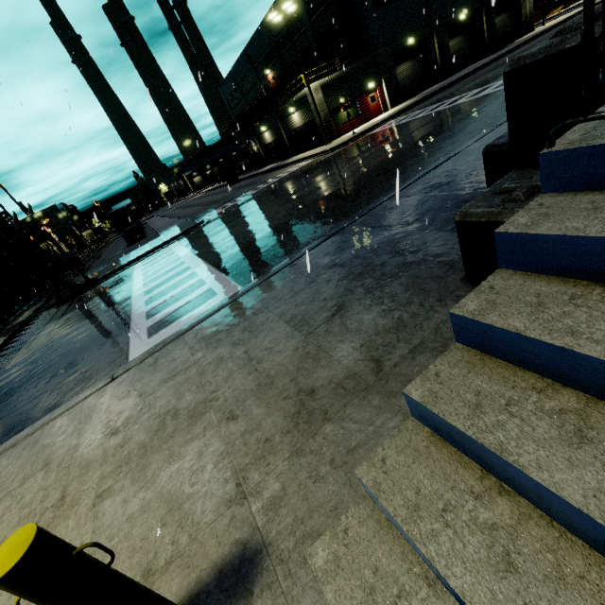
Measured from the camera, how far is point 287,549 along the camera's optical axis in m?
1.96

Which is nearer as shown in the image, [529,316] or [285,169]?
[529,316]

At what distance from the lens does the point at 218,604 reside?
6.14 ft

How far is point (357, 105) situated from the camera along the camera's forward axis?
1142 inches

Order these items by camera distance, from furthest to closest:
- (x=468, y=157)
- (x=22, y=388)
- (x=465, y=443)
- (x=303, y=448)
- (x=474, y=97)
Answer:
(x=474, y=97)
(x=22, y=388)
(x=468, y=157)
(x=303, y=448)
(x=465, y=443)

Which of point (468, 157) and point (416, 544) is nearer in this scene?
point (416, 544)

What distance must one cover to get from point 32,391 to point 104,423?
4961mm

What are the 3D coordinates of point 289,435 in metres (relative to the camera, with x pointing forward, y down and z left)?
(2.70, 1.18, 0.11)

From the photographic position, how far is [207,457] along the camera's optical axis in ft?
9.51

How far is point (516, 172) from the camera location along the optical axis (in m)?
3.18

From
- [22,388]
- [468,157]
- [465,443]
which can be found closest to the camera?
[465,443]

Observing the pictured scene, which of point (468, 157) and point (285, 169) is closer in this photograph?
point (468, 157)

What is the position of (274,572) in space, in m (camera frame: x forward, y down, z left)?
(1.89, 1.68, 0.17)

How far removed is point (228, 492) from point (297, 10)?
45.3 metres

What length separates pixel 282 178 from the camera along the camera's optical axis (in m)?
23.3

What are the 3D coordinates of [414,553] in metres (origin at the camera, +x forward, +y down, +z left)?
(1.57, 1.30, -0.58)

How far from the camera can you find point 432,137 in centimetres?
1200

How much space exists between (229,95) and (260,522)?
69602mm

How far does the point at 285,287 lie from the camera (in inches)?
212

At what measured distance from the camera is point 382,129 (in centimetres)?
2191

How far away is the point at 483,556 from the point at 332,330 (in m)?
2.59

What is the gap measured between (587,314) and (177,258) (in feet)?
47.8

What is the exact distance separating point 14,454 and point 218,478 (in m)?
4.18
